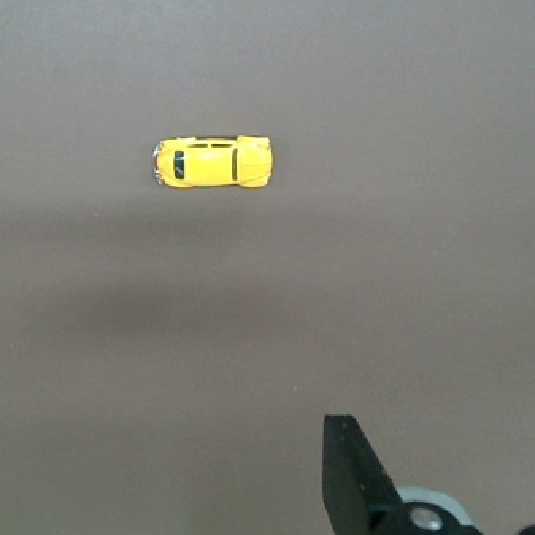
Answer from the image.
Seen from the wrist camera, the yellow beetle car at (194, 161) is offset from the fingertips by 0.020m right.
In the camera picture, the jaws need to travel toward the yellow beetle car at (194, 161) by going up.
In the pointing direction, the distance still to close between the jaws and the yellow beetle car at (194, 161) is 0.393m.
